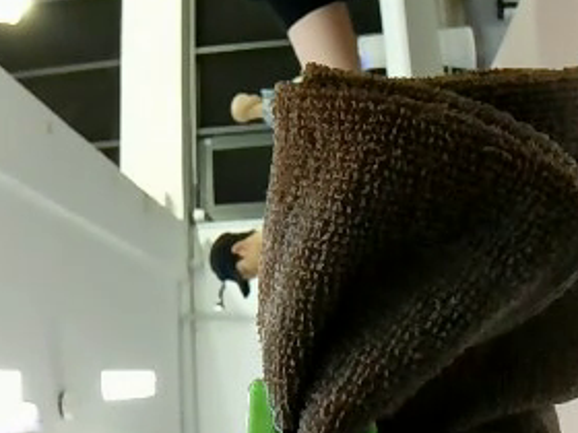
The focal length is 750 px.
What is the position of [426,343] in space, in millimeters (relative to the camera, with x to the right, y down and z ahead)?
(21, 20, 115)

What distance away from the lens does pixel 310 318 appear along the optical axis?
0.383 ft

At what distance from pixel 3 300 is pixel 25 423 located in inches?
21.50

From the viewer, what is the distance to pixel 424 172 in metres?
0.111

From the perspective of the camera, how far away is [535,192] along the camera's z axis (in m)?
0.111

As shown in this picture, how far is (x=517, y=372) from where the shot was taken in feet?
0.445

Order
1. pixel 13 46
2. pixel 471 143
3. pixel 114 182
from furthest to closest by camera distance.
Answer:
pixel 13 46, pixel 114 182, pixel 471 143

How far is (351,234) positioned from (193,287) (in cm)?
524.3

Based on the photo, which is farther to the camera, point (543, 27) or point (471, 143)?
point (543, 27)

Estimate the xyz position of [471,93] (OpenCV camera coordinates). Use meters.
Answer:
(0.029, -0.019, 0.116)

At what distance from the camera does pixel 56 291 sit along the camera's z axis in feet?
11.364

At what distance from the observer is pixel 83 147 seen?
156.21 inches

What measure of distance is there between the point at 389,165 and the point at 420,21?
1920mm

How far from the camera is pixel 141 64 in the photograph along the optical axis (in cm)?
500.9

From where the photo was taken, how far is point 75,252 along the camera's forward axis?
3.718 m

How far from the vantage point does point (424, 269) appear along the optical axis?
0.114 m

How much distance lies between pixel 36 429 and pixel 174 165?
2.315 meters

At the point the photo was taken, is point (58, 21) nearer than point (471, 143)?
No

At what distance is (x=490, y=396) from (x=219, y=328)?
5268mm

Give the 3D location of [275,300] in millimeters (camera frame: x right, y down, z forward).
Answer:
(-2, 13, 121)

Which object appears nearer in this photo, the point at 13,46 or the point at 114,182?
the point at 114,182

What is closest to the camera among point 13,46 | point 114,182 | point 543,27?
point 543,27
